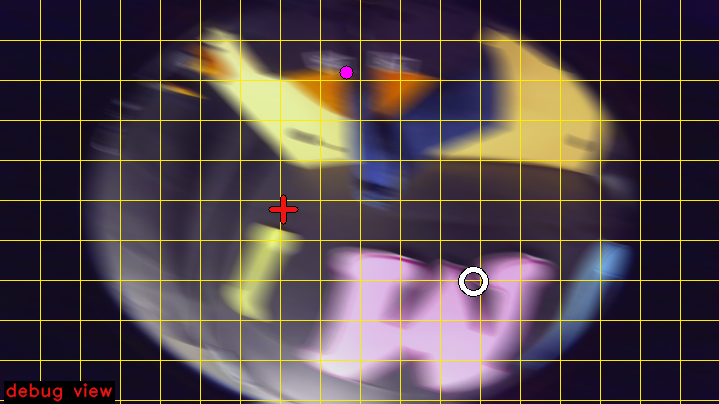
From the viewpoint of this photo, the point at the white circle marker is 20.3 cm away.
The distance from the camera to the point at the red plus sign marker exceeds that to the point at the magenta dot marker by 41.1 cm.
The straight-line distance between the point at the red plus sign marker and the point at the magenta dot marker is 47.4 cm.
